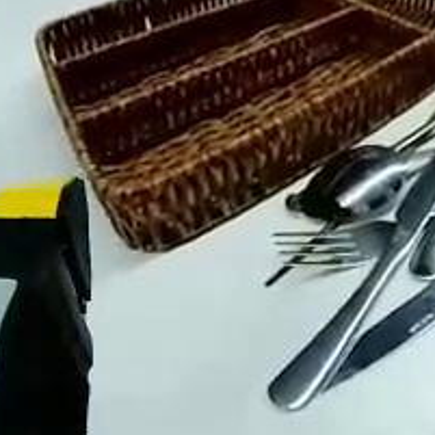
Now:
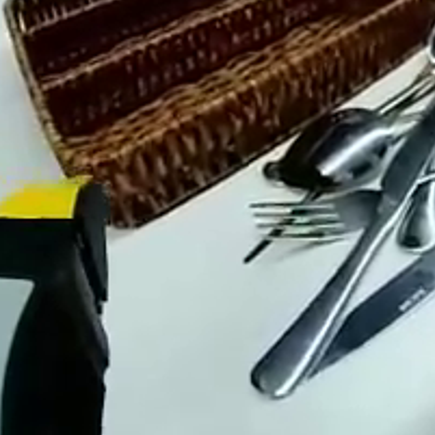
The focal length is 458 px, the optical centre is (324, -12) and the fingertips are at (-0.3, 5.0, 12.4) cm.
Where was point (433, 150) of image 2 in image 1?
out of view
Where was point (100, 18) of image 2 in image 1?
[130, 53]
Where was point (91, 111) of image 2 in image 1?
[122, 143]
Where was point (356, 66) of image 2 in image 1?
[374, 104]
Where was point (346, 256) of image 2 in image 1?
[361, 281]
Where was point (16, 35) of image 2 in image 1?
[47, 66]
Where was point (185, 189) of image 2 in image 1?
[211, 217]
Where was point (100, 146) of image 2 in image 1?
[131, 175]
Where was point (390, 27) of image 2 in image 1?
[407, 67]
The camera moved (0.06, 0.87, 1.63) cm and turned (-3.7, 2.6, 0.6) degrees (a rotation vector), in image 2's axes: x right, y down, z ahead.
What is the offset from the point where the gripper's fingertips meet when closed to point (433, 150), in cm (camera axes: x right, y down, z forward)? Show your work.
Same point in image 1: out of view, so can't triangulate
Estimated depth: about 24.3 cm
Right of the camera: about 6.2 cm
Down from the camera: about 9.2 cm
From the fingertips = (right, down, depth) - fingertips = (6.2, 9.2, 24.3) - (-0.3, 5.0, 12.4) = (6.5, 4.2, 11.9) cm
Between the fingers? no
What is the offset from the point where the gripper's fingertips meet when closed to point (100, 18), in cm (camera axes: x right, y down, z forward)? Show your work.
Same point in image 1: (130, 53)
Lens distortion: too large to triangulate
Estimated depth: about 32.7 cm
Right of the camera: about -17.5 cm
Down from the camera: about 2.3 cm
From the fingertips = (right, down, depth) - fingertips = (-17.5, 2.3, 32.7) - (-0.3, 5.0, 12.4) = (-17.2, -2.7, 20.3) cm
Between the fingers? no
